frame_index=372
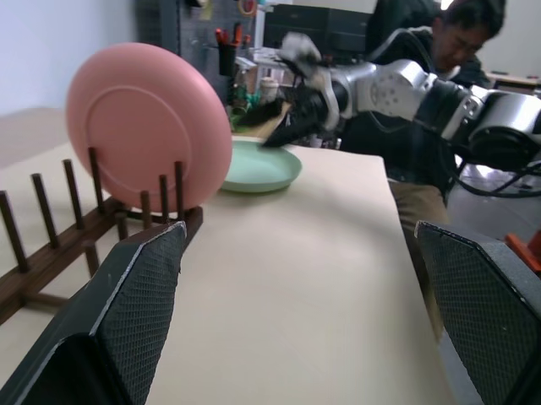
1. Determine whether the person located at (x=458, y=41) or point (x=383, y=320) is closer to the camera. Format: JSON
{"value": "point (x=383, y=320)"}
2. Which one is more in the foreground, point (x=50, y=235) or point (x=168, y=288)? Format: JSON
{"value": "point (x=168, y=288)"}
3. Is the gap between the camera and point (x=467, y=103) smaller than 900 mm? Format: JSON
{"value": true}
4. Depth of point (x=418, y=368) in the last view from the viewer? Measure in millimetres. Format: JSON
{"value_mm": 256}
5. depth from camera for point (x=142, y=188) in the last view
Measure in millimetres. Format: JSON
{"value_mm": 360}
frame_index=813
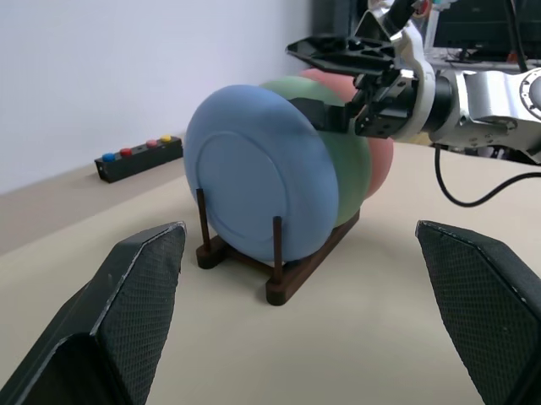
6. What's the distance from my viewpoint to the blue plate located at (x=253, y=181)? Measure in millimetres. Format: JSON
{"value_mm": 298}
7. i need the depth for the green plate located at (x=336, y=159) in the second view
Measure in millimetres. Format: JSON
{"value_mm": 307}
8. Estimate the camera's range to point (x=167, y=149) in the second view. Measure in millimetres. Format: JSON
{"value_mm": 677}
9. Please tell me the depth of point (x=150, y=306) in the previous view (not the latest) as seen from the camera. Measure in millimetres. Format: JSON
{"value_mm": 74}
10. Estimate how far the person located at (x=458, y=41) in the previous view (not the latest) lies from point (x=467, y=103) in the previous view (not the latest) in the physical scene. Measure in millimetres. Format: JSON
{"value_mm": 694}
